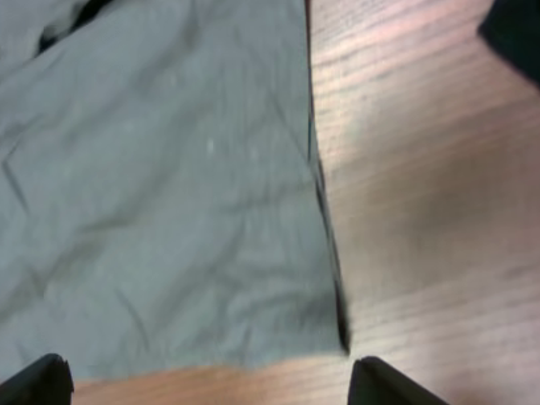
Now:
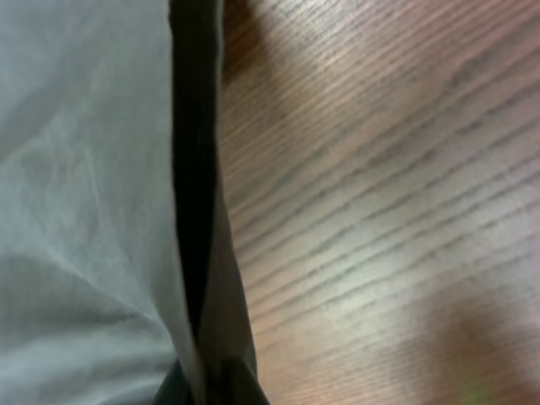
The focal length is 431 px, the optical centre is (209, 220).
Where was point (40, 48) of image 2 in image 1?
[242, 178]
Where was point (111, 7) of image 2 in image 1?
[302, 172]
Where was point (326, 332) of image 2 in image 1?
hidden
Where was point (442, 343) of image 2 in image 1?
out of view
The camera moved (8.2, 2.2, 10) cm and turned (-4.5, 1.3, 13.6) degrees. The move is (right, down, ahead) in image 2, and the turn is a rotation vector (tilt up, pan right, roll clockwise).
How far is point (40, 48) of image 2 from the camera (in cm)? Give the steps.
In image 1: (242, 178)
Lens distortion: small
Without the rotation = (242, 178) rotated by (4.5, -1.3, -13.6) degrees = (218, 138)
Shift in x = 218 − 40 = 178 px
Pixels from centre = 218 − 209 = 9 px
Depth = (focal length × move right − pixels from centre × move ahead) ÷ shift = (431 × 8.2 − 9 × 10) ÷ 178 = (3534.2 − 90) ÷ 178 = 3444.2 ÷ 178 = 19.3 cm
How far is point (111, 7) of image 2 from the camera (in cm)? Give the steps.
In image 1: (302, 172)
Lens distortion: small
Without the rotation = (302, 172) rotated by (4.5, -1.3, -13.6) degrees = (275, 118)
Shift in x = 275 − 111 = 164 px
Pixels from centre = 275 − 209 = 66 px
Depth = (focal length × move right − pixels from centre × move ahead) ÷ shift = (431 × 8.2 − 66 × 10) ÷ 164 = (3534.2 − 660) ÷ 164 = 2874.2 ÷ 164 = 17.5 cm
